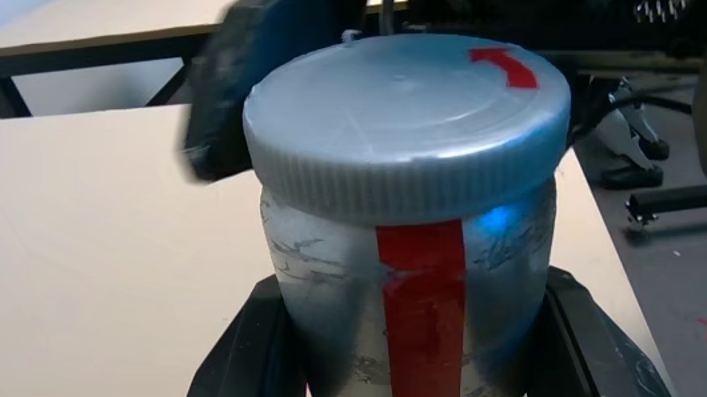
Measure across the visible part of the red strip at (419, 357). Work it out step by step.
Real size ~ 1.2 cm
Edge pixels: (390, 360), (461, 354)
Apparent size = sqrt((461 - 390)**2 + (360 - 354)**2) = 71 px
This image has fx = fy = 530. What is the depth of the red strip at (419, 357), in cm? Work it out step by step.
Depth = focal length * real size / apparent size = 530 * 1.2 / 71 = 9.0 cm
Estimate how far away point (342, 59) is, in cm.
9.7
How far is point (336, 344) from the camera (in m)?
0.093
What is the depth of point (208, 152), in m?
0.092
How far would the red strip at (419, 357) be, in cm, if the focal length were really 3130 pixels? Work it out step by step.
Depth = focal length * real size / apparent size = 3130 * 1.2 / 71 = 52.9 cm
